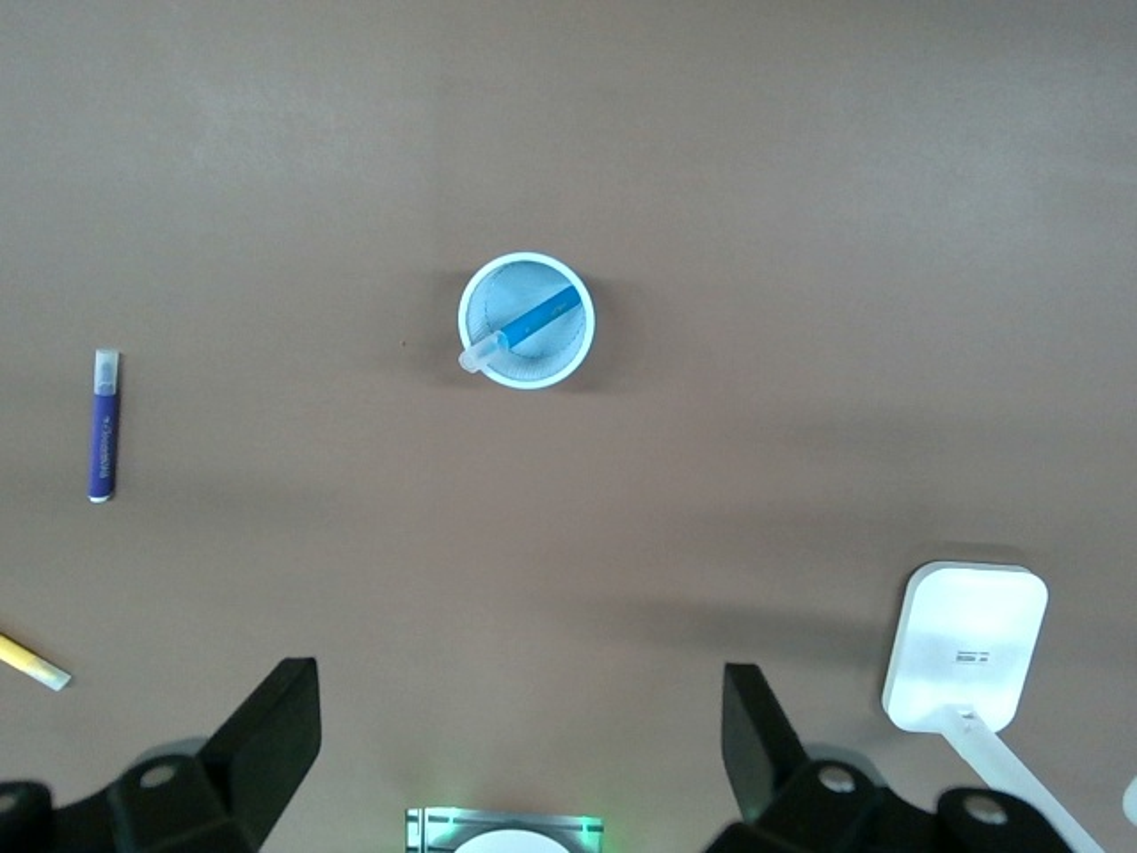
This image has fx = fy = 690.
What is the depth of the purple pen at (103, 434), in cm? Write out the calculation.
Actual size: about 13.1 cm
Opposite edges: (100, 502), (108, 351)
Size in pixels = sqrt((108 - 100)^2 + (502 - 351)^2) = 151 px
Depth = focal length * actual size / size in pixels = 690 * 13.1 / 151 = 59.9 cm
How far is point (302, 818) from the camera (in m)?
0.683
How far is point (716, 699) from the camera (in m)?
0.644
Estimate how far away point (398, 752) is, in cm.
66.2
